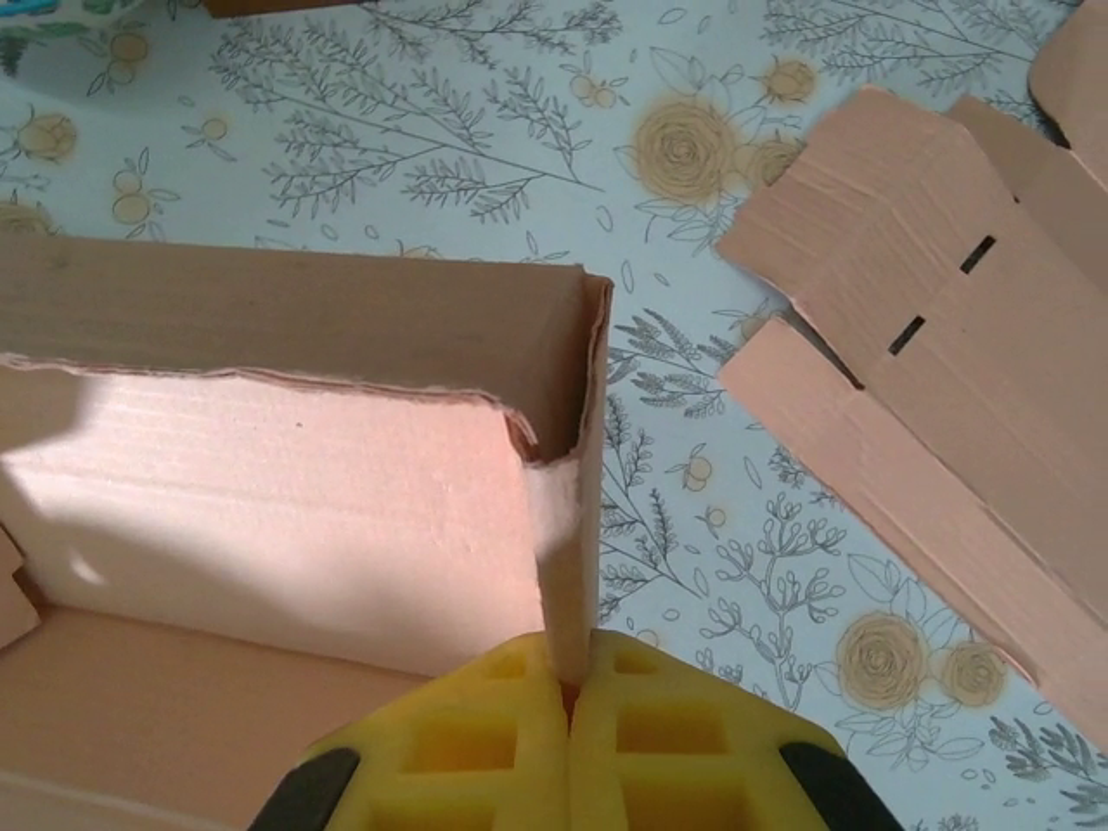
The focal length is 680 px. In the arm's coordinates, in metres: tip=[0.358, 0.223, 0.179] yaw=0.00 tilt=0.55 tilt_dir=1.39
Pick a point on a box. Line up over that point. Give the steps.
Box: at (302, 476)
Where the gripper would land: (515, 553)
Error right in the image: about -0.045 m
Error up in the image: about 0.028 m
Image right, in the arm's axes = (cos(yaw), sin(yaw)) = (cos(0.00), sin(0.00)) = (1.000, 0.000)
Image up, in the arm's axes = (-sin(yaw), cos(yaw)) = (0.000, 1.000)
Move = error right * image right + error up * image up = -0.045 * (1.000, 0.000) + 0.028 * (0.000, 1.000) = (-0.045, 0.028) m
New position = tip + move = (0.358, 0.223) + (-0.045, 0.028) = (0.313, 0.251) m
Distance to move = sqrt((-0.045)^2 + 0.028^2) = 0.053 m
Lined up to begin with (within 0.02 m)? 0.053 >= 0.02, so no
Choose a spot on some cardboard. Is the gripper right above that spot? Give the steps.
Cardboard: at (937, 246)
Where the gripper would land: (515, 553)
Error right in the image: about 0.166 m
Error up in the image: about 0.117 m
Image right, in the arm's axes = (cos(yaw), sin(yaw)) = (cos(0.00), sin(0.00)) = (1.000, 0.000)
Image up, in the arm's axes = (-sin(yaw), cos(yaw)) = (0.000, 1.000)
Move = error right * image right + error up * image up = 0.166 * (1.000, 0.000) + 0.117 * (0.000, 1.000) = (0.166, 0.117) m
New position = tip + move = (0.358, 0.223) + (0.166, 0.117) = (0.524, 0.340) m
Distance to move = sqrt(0.166^2 + 0.117^2) = 0.203 m
Lined up (within 0.02 m)? 0.203 >= 0.02, so no
